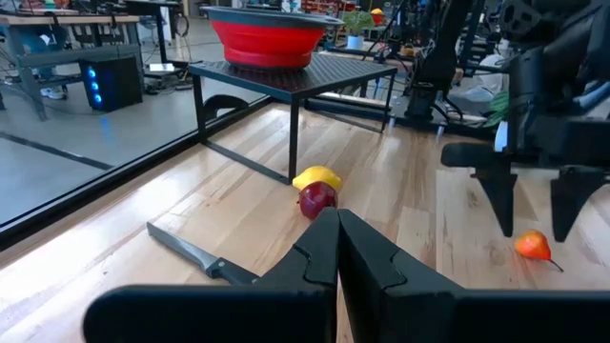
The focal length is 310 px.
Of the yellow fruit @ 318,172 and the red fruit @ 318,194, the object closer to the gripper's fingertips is the red fruit.
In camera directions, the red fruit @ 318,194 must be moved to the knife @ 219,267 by 9.7 cm to the left, 6.4 cm down and 7.8 cm back.
